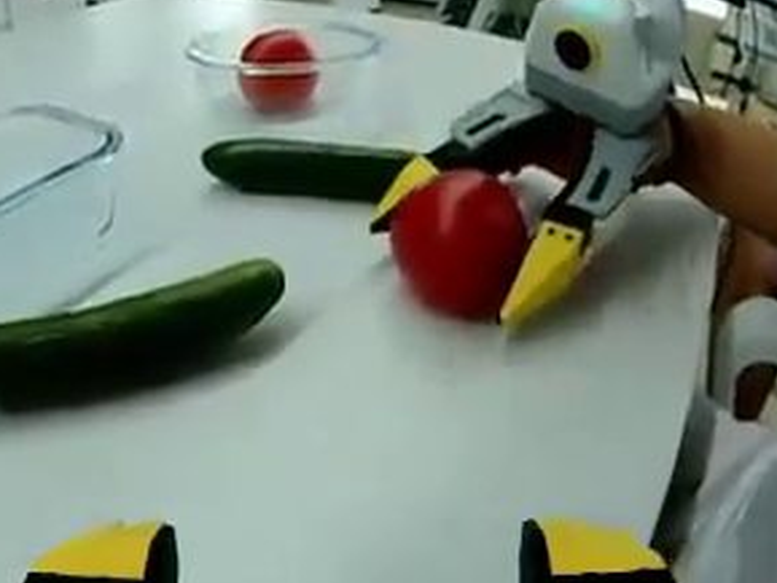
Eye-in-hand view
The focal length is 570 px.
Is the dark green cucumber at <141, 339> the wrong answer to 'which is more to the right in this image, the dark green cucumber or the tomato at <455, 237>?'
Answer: yes
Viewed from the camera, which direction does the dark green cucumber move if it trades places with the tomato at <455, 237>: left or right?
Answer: right
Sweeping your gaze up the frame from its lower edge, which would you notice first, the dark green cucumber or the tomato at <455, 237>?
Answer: the dark green cucumber
